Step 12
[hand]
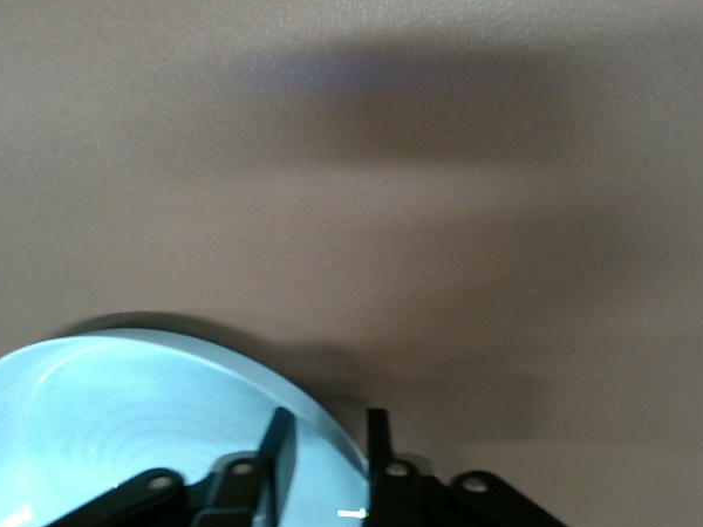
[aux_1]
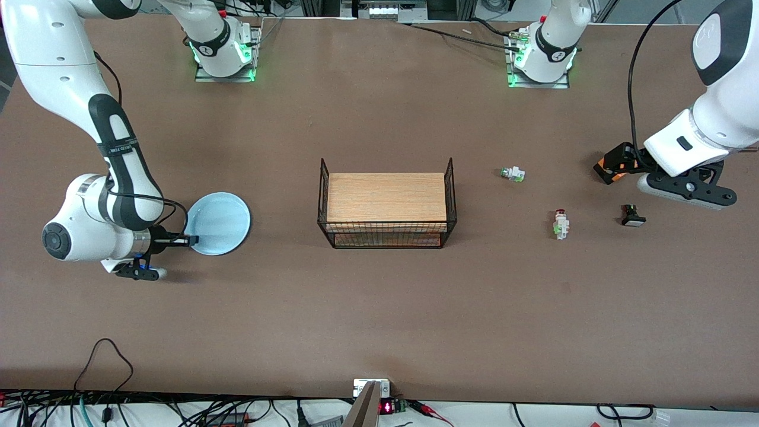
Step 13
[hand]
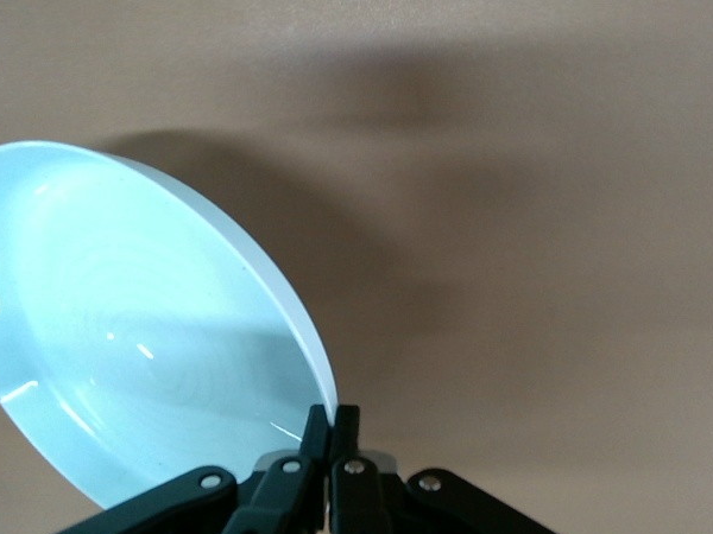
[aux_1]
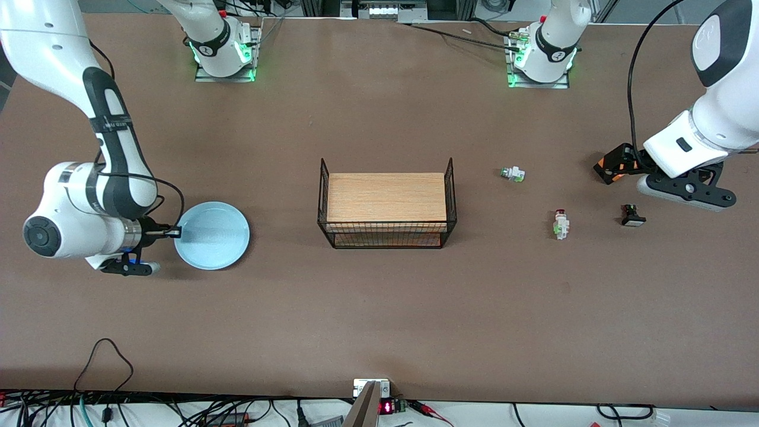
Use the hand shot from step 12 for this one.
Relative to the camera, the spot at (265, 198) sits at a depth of 5.5 in.
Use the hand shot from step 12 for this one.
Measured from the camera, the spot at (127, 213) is 6.0 in away.
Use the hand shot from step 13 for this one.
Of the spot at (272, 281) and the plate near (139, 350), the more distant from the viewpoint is the plate near (139, 350).
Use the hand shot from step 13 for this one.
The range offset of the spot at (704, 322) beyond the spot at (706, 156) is 1.3 in.
